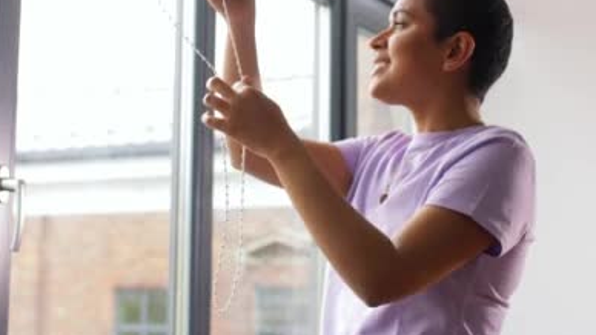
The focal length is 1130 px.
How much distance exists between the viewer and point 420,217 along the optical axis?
4.19 ft

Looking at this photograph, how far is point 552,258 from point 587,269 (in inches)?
3.9

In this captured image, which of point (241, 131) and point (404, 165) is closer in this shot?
point (241, 131)

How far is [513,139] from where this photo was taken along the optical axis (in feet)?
4.58

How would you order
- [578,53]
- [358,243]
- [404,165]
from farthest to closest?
[578,53]
[404,165]
[358,243]

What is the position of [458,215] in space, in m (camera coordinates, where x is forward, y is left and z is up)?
(1.29, -0.18, -0.05)

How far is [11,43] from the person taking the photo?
5.33ft

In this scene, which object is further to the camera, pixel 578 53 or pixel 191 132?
pixel 578 53

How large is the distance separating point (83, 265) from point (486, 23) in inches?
77.3

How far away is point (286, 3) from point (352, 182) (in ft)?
3.50

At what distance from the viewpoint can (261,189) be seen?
263 centimetres

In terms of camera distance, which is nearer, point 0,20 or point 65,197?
point 0,20

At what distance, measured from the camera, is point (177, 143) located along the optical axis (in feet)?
7.09

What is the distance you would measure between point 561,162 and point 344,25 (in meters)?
0.74

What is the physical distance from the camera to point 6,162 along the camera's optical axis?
1621 millimetres

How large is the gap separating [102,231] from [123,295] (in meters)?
0.20

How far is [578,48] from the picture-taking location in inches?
118

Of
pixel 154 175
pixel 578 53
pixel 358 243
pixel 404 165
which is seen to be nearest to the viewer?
pixel 358 243

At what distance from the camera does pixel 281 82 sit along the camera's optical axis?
2.61 m

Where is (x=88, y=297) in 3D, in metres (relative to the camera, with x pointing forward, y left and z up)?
(3.29, 0.61, -0.38)

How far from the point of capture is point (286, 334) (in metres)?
2.77

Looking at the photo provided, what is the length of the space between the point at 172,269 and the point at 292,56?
701mm

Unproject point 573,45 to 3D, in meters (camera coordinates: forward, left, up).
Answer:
(3.02, -0.73, 0.32)
